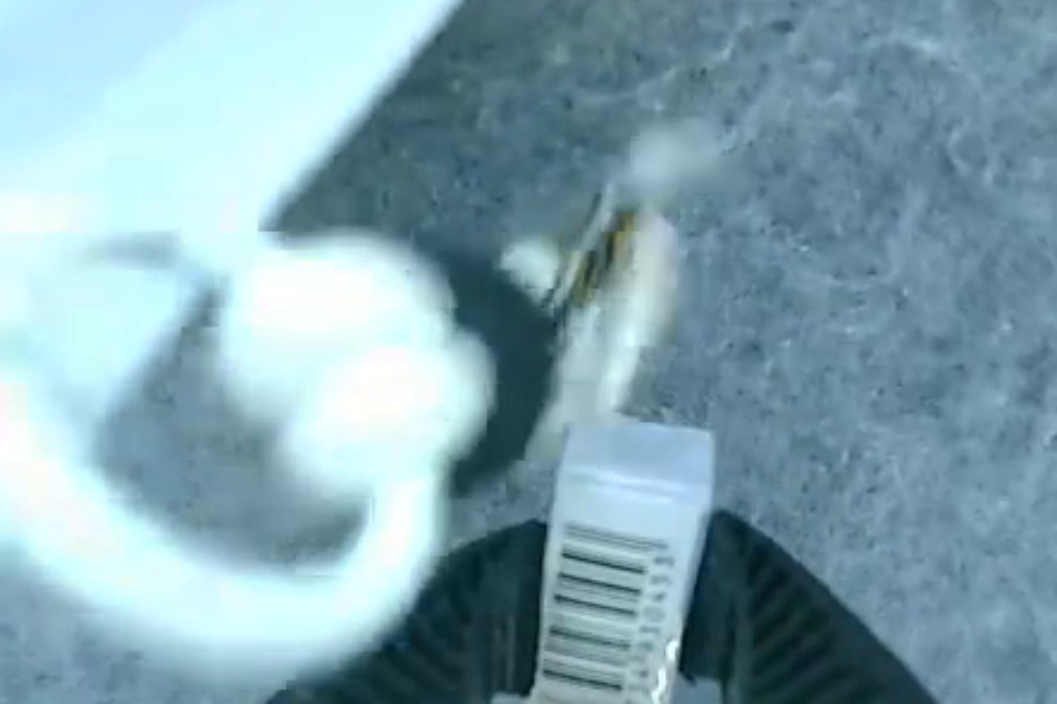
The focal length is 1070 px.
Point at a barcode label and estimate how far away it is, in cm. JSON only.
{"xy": [604, 621], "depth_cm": 12.3}
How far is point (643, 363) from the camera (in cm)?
21.1
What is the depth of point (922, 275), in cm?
19.6
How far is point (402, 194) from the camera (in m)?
0.214
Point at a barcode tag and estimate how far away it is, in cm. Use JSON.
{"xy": [635, 483], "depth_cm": 11.8}
